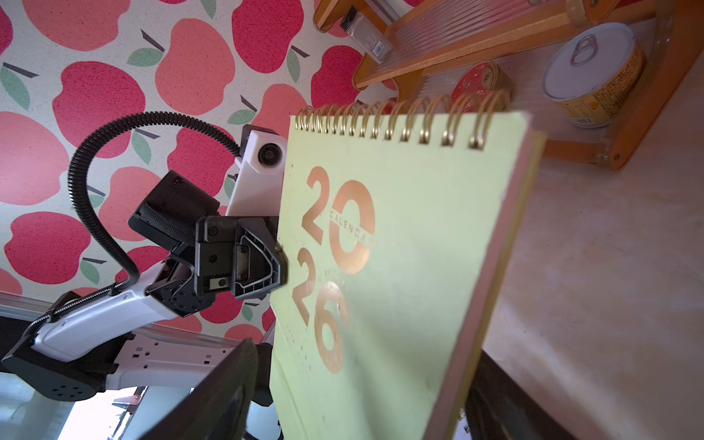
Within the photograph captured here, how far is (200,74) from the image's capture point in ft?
1.83

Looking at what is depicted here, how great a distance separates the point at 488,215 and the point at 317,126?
9.8 centimetres

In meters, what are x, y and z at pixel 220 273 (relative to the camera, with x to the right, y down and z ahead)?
(-0.102, 0.043, 0.188)

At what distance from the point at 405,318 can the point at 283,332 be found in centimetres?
11.6

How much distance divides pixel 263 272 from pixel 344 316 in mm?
98

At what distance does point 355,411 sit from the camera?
9.4cm

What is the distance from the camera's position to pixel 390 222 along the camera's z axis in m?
0.08

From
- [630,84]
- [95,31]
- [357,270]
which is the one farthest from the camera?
[95,31]

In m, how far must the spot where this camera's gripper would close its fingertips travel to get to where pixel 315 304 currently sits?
0.04

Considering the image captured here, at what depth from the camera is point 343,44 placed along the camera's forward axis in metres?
0.63

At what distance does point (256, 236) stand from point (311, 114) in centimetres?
8.8

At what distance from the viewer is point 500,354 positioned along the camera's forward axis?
271 millimetres

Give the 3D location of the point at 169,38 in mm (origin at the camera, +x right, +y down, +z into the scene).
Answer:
(-388, -343, 520)

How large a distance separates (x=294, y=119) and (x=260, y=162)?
55 mm

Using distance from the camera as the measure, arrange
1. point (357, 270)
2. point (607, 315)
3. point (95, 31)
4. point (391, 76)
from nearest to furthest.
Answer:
point (357, 270) < point (607, 315) < point (391, 76) < point (95, 31)

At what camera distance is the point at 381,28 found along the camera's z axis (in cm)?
56.6

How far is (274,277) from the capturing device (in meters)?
0.16

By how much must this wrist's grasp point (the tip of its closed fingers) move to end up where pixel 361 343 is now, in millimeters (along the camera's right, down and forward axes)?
(2, -5, -3)

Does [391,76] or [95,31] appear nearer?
[391,76]

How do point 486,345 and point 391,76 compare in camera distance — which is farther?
point 391,76

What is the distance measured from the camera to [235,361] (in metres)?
0.08

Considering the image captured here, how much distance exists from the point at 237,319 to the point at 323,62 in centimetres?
77.4

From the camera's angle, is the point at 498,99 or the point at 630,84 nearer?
the point at 498,99

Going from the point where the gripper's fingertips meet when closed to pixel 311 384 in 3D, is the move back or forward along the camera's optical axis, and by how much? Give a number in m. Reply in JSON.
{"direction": "forward", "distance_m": 0.033}

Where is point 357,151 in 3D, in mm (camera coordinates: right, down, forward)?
(2, -22, 94)

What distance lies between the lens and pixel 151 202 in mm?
228

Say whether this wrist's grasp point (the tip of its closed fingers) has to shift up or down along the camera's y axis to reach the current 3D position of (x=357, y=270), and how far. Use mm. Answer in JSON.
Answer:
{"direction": "up", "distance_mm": 30}
